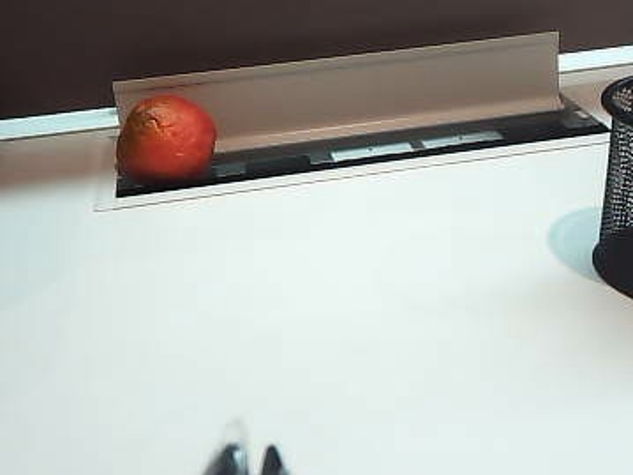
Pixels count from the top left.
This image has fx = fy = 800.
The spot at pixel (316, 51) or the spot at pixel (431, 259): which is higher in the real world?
The spot at pixel (316, 51).

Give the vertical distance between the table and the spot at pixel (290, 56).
4.9 centimetres.

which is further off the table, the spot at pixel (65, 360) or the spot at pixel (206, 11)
The spot at pixel (206, 11).

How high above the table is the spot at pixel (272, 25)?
7.7 centimetres.

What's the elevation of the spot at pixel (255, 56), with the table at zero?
5.2 centimetres.

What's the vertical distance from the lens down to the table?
24.9 centimetres.

